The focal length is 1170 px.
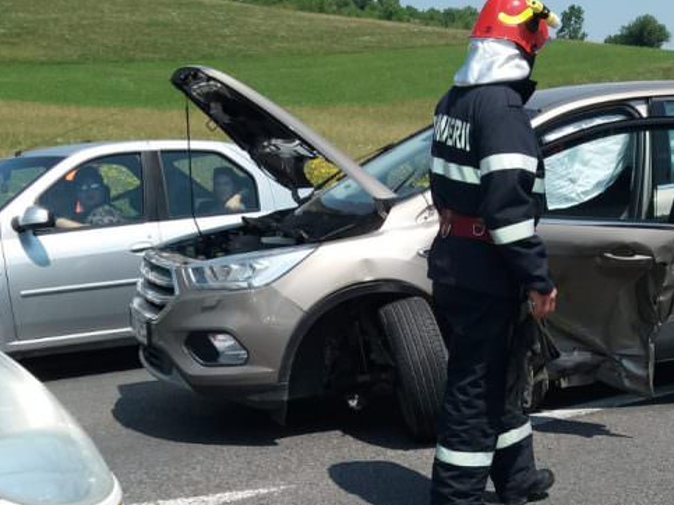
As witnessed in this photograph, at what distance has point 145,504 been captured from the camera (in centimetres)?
512

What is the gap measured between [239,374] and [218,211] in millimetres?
3185

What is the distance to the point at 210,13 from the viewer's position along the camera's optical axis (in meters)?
75.1

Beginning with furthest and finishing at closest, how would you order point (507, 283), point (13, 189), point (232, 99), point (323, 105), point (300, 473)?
1. point (323, 105)
2. point (13, 189)
3. point (232, 99)
4. point (300, 473)
5. point (507, 283)

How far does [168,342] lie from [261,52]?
194 ft

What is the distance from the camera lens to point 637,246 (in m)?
5.51

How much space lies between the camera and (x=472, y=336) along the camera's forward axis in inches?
181

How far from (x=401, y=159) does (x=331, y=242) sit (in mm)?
1038

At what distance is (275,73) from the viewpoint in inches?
2228

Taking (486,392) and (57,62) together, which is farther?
(57,62)

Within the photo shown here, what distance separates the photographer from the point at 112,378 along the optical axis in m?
8.04

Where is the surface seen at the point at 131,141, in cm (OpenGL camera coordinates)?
(-154, 84, -890)

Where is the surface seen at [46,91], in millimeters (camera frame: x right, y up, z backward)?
(-11327, 6311, -46397)

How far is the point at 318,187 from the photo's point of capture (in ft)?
23.8

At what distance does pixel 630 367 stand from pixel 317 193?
7.60 ft

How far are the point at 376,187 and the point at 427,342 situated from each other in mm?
917

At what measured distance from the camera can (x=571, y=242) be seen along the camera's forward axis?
18.3ft

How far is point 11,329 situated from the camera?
26.1 feet

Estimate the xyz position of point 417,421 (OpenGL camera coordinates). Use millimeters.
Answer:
(394, -826, -5678)

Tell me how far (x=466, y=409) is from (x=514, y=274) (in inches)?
22.8

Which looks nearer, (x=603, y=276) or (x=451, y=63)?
(x=603, y=276)

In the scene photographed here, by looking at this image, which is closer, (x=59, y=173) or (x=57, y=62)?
(x=59, y=173)

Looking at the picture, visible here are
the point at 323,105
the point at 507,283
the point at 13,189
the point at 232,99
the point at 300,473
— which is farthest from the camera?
the point at 323,105
